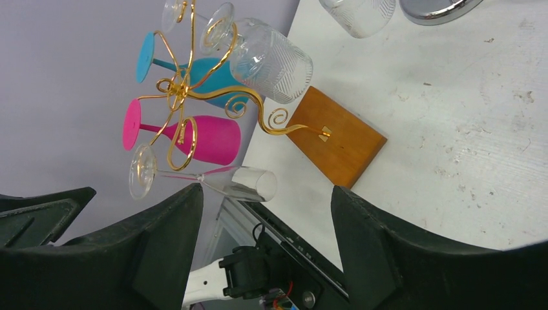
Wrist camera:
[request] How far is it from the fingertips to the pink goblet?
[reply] Around 32.6 centimetres to the pink goblet.
